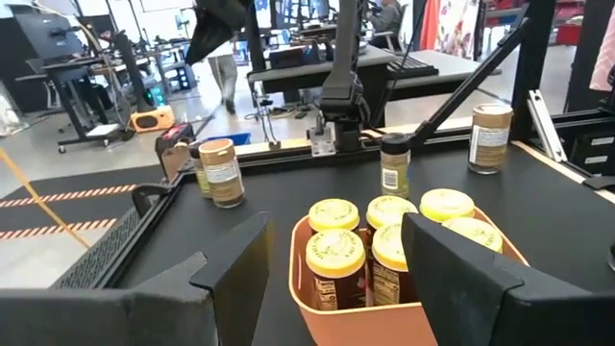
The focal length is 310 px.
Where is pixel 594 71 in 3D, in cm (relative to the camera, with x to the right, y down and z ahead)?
(185.9, -68.5, 201.7)

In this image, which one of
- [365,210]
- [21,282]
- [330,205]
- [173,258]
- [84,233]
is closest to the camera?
[330,205]

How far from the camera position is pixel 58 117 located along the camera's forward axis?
14.942 feet

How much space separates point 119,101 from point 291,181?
14.155 feet

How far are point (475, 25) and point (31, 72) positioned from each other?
555.3cm

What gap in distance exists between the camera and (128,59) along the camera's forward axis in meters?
3.741

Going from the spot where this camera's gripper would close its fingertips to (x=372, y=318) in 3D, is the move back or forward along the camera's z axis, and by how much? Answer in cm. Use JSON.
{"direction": "forward", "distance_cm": 13.6}

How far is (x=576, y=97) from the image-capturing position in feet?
7.141

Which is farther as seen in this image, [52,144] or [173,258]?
[52,144]

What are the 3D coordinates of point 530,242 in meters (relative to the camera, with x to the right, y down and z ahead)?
(0.281, 0.084, 0.392)

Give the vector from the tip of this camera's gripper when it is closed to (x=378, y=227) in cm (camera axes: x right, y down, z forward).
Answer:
(5.5, 2.9, 18.7)

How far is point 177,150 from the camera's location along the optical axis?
2239 millimetres

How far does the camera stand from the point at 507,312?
5.7 cm

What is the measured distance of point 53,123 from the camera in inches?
178.58

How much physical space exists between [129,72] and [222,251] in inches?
177.97

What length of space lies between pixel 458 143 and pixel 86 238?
2.293 meters

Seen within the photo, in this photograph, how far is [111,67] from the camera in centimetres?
371.9

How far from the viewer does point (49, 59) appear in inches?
131.63

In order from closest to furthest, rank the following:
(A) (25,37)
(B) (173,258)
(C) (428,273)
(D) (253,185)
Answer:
(C) (428,273) → (B) (173,258) → (D) (253,185) → (A) (25,37)

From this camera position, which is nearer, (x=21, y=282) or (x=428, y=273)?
(x=428, y=273)

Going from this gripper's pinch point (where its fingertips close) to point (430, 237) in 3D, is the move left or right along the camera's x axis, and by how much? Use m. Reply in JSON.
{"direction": "right", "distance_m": 0.023}

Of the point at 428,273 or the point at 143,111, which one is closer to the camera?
the point at 428,273

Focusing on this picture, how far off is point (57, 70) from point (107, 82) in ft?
2.051

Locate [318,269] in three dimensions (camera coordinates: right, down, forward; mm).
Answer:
(7, 76, 254)

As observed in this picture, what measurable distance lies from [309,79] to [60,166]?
3.552 meters

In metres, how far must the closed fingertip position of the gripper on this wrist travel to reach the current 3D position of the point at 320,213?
0.198

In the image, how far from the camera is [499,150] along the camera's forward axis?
528 millimetres
